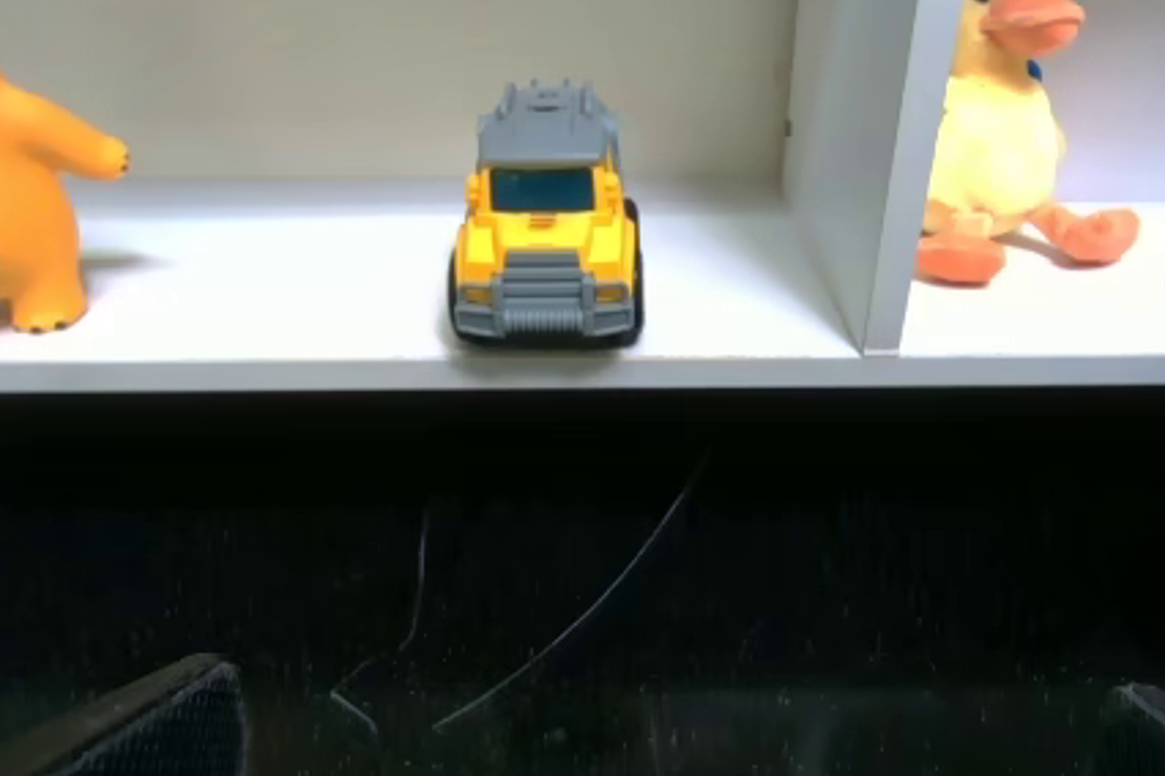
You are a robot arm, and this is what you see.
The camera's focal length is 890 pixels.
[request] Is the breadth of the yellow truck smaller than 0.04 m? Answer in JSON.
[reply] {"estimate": false}
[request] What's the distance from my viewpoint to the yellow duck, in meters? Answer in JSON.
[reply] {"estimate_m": 0.337}
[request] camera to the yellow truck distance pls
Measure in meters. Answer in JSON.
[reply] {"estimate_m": 0.275}
